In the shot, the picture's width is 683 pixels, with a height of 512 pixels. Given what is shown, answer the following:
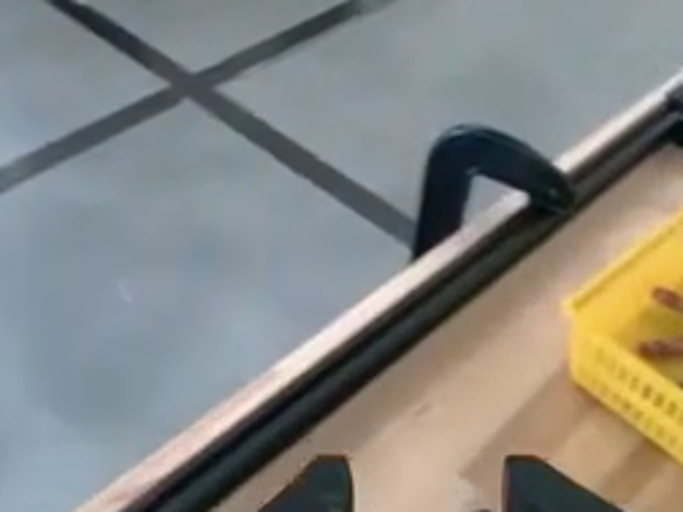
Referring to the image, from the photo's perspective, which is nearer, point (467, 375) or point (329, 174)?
point (467, 375)

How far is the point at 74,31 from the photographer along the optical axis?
7.753 ft

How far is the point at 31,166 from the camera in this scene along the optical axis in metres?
1.95

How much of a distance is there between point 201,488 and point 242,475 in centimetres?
2.2

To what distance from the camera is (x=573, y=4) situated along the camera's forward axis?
8.345 ft

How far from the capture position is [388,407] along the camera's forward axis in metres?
0.45

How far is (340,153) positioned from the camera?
2020mm

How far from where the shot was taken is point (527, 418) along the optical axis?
1.483ft

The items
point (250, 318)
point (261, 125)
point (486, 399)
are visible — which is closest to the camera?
point (486, 399)

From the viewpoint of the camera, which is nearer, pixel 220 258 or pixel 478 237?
pixel 478 237

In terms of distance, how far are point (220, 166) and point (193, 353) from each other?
0.54 metres

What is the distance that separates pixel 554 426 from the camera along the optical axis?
17.70 inches

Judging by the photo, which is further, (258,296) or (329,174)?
(329,174)

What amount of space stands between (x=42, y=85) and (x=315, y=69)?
0.67 metres

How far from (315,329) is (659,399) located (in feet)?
4.02

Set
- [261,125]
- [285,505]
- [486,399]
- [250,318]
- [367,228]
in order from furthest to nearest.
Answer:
[261,125], [367,228], [250,318], [486,399], [285,505]

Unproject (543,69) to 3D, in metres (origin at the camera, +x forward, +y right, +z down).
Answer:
(2.303, 0.519, -0.474)

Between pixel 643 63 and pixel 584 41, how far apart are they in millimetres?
171

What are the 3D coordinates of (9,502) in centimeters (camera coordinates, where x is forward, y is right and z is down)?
(134.3, -51.8, 38.5)

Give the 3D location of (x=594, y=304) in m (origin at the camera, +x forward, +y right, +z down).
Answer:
(0.456, 0.132, 0.026)

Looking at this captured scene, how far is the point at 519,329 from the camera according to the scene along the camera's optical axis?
498 mm

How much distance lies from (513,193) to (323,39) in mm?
1887

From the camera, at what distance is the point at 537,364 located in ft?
1.57
